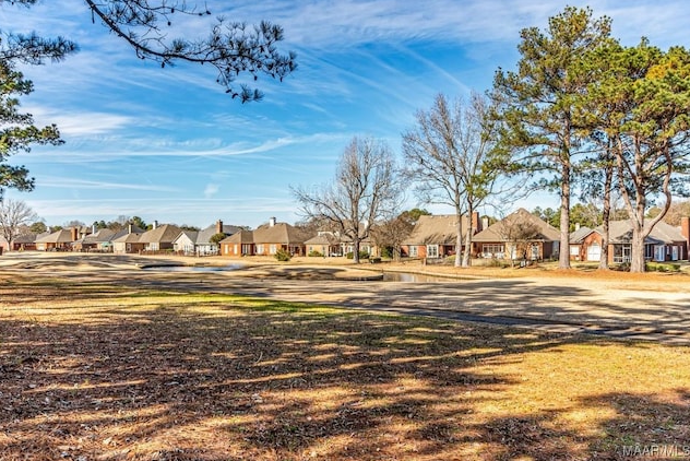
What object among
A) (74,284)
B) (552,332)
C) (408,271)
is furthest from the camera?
(408,271)

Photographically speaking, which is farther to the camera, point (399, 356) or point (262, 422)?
point (399, 356)

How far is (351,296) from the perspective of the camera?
18.1 m

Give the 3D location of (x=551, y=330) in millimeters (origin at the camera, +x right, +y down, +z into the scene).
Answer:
(4716, 2279, 10547)

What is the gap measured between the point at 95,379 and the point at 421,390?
3962mm

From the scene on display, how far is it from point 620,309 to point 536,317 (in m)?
3.86

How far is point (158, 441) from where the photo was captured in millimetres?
3925

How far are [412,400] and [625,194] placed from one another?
2987 cm

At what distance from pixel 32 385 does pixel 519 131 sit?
1145 inches

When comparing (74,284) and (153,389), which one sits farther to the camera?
(74,284)

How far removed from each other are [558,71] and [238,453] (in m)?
32.4

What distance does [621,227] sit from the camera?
4976 centimetres

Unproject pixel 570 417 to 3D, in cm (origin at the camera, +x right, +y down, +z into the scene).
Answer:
(230, 191, 471)

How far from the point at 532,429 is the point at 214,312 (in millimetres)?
8935

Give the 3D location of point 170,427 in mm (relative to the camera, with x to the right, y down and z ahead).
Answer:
(-1592, 1802, 4220)

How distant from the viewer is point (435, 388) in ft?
18.4

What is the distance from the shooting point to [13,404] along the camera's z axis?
4681mm

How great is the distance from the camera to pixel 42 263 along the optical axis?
1666 inches

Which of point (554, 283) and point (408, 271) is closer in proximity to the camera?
point (554, 283)

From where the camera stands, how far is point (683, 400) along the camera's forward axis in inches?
211

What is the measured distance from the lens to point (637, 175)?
28782 mm

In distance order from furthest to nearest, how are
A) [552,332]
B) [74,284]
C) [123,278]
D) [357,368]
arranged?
[123,278] → [74,284] → [552,332] → [357,368]

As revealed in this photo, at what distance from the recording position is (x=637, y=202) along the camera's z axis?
30.1 meters
